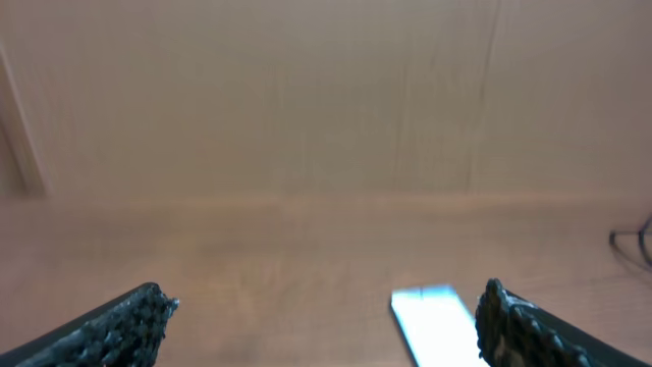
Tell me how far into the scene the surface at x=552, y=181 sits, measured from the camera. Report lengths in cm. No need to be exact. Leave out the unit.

64

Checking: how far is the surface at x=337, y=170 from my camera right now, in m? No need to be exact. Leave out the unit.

0.64

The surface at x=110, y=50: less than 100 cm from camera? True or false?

true

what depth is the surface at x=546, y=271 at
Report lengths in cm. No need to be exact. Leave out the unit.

40

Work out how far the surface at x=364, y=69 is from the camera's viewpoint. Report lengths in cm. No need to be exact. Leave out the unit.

57

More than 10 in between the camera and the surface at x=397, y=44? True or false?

true

